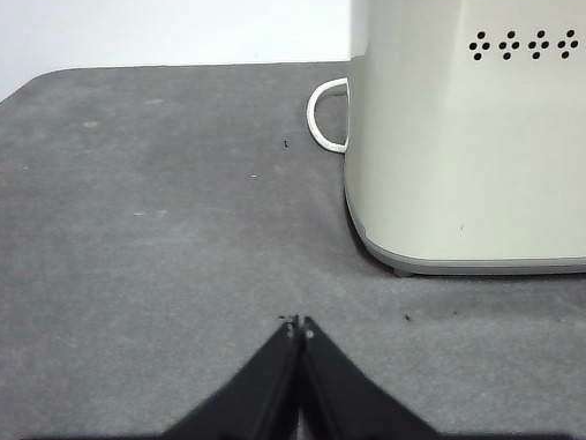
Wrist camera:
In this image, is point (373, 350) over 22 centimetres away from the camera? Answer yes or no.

yes

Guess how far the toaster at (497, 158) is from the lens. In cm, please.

26.9

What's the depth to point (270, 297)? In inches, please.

12.7

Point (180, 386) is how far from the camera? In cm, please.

26.7

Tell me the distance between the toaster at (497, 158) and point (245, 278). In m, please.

0.168

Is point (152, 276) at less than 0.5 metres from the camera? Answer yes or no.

yes

